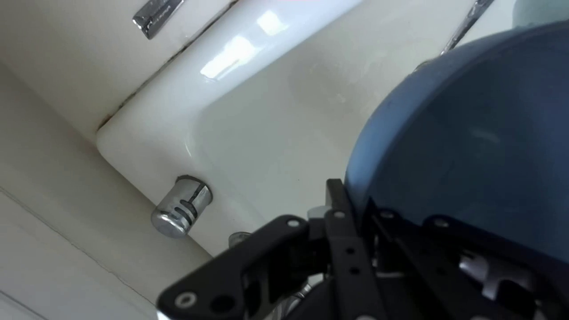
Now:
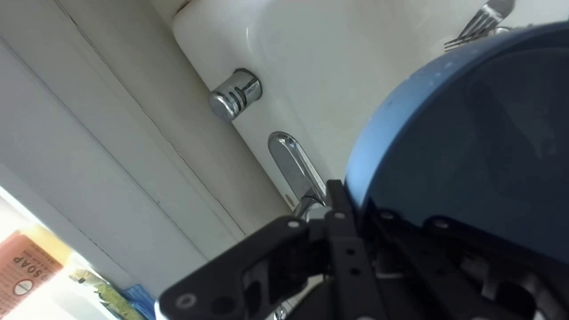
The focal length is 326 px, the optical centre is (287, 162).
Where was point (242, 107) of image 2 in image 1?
[193, 219]
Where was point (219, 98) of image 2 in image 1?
[164, 216]
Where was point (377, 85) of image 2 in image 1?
[330, 158]
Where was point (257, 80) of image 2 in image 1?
[204, 185]
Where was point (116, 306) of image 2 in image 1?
out of view
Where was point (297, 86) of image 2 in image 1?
[250, 182]
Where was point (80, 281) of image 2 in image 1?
out of view
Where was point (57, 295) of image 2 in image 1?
out of view
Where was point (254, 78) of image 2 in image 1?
[201, 184]
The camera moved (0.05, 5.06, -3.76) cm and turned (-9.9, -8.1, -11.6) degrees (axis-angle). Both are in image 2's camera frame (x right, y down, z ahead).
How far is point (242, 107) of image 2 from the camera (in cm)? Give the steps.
Same point in image 1: (193, 219)
Lens distortion: small
Corrected for the turn = (193, 219) rotated by (9.9, 8.1, 11.6) degrees = (238, 147)
Parallax in y = 147 - 107 = 40 px
Pixels from centre = 147 - 162 = -15 px
Depth = (focal length · move down - pixels from centre · move ahead) / parallax = (326 · 5.06 - (-15) · (-3.76)) / 40 = (1649.56 - 56.4) / 40 = 1593.16 / 40 = 39.8 cm
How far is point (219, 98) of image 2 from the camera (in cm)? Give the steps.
Same point in image 1: (164, 216)
Lens distortion: small
Corrected for the turn = (164, 216) rotated by (9.9, 8.1, 11.6) degrees = (213, 138)
Parallax in y = 138 - 98 = 40 px
Pixels from centre = 138 - 162 = -24 px
Depth = (focal length · move down - pixels from centre · move ahead) / parallax = (326 · 5.06 - (-24) · (-3.76)) / 40 = (1649.56 - 90.24) / 40 = 1559.32 / 40 = 39.0 cm
